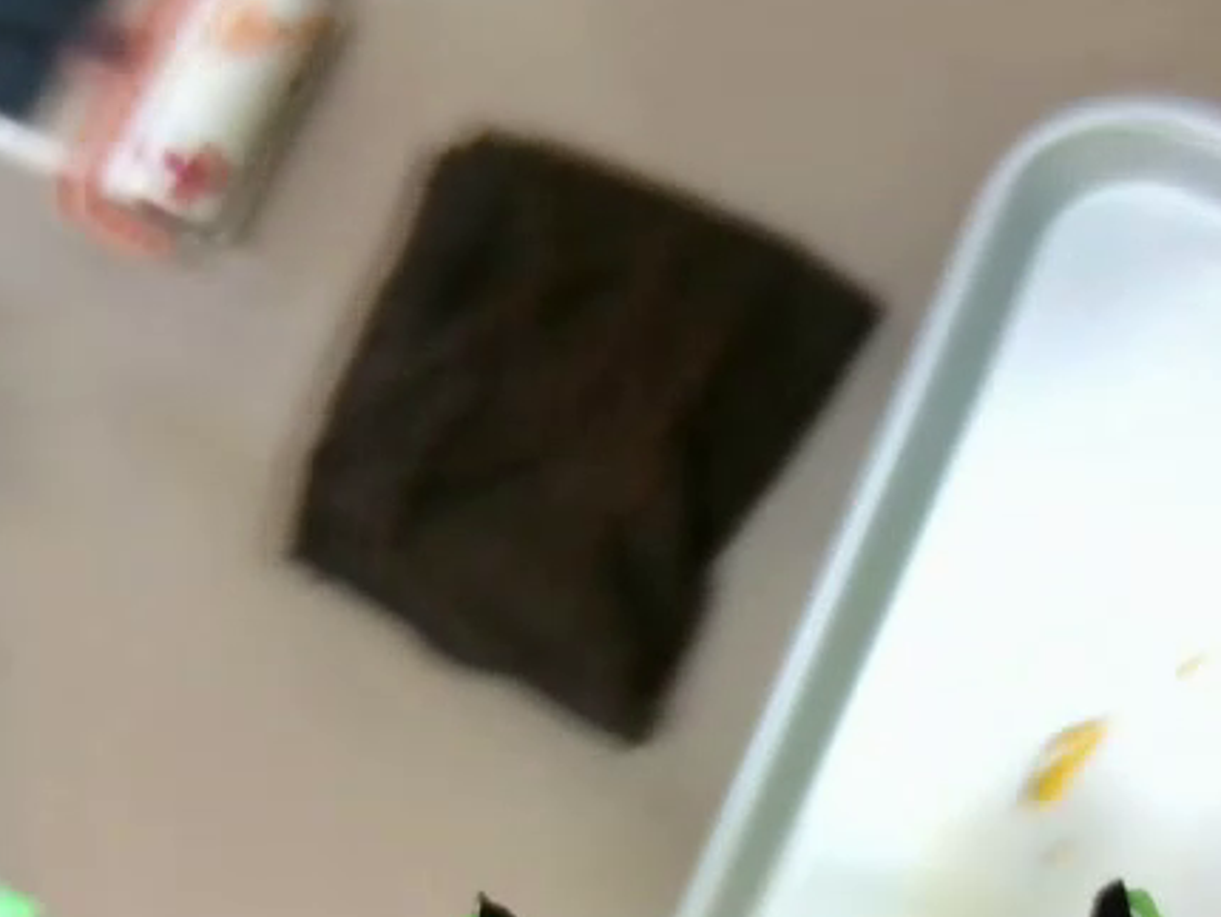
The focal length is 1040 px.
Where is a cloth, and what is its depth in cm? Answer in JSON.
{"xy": [592, 361], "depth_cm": 31.4}
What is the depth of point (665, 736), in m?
0.316
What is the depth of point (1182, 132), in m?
0.262
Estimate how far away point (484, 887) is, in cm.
33.1
